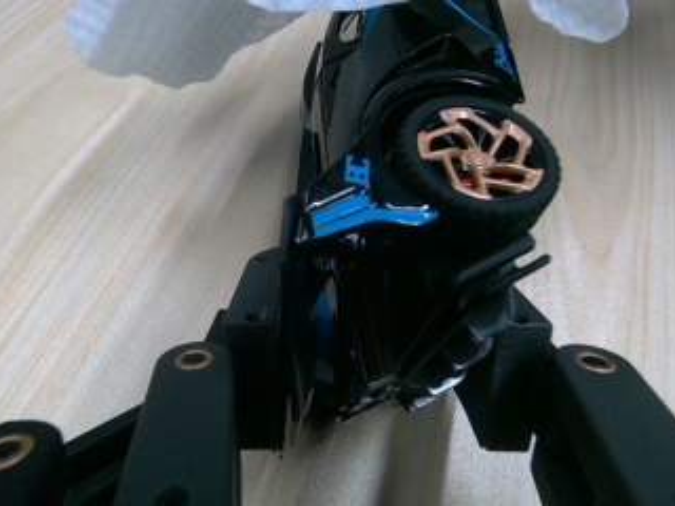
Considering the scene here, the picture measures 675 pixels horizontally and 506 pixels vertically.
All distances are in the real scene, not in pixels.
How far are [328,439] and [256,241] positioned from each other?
5.6cm

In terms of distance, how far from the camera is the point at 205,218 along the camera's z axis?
131mm

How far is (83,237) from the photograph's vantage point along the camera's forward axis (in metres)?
0.125

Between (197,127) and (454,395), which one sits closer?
(454,395)

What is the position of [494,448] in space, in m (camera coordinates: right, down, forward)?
(0.026, 0.032, 0.076)

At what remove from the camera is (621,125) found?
0.545 feet

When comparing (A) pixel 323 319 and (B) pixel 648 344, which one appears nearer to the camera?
(A) pixel 323 319

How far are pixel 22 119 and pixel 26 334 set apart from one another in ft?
0.269

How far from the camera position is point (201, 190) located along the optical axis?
0.137m

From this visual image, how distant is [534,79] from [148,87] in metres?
0.145

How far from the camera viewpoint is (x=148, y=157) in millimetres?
143

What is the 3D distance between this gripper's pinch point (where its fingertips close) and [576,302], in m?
0.059

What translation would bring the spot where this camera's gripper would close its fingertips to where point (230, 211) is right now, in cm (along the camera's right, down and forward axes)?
(-3.8, -2.0, 2.0)

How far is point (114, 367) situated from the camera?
0.106 m

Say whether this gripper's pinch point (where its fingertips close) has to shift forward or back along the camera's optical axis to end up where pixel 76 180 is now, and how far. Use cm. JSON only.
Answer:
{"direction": "forward", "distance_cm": 2.2}

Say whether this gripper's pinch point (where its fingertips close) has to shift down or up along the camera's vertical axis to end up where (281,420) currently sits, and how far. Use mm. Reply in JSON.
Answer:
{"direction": "down", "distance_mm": 20}

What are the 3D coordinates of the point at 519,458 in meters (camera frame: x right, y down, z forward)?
(0.040, 0.045, 0.101)

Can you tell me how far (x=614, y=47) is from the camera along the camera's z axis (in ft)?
0.636

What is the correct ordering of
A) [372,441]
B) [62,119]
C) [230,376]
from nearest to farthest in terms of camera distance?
[230,376] → [372,441] → [62,119]

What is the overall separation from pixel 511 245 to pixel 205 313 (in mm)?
80

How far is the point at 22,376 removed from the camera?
0.103m

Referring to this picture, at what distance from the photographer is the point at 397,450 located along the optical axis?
3.95 inches

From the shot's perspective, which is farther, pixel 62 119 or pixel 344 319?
pixel 62 119

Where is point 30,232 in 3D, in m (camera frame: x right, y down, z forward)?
(-0.086, -0.006, 0.125)

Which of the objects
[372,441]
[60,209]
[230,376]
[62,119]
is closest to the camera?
[230,376]

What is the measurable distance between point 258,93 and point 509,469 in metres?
0.138
